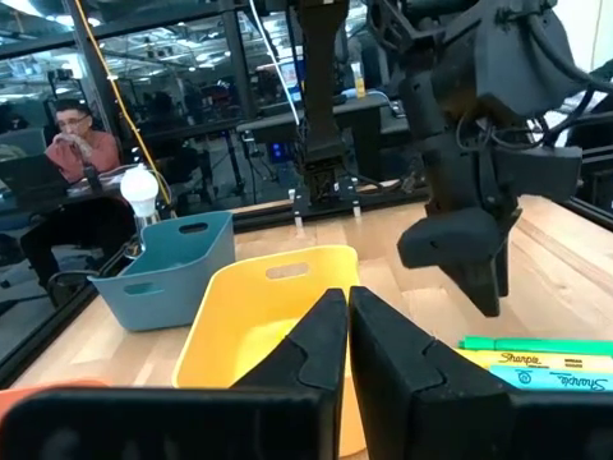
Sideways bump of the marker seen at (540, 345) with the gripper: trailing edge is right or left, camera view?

Left.

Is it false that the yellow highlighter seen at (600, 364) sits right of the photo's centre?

No.

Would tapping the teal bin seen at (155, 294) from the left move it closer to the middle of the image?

Yes.

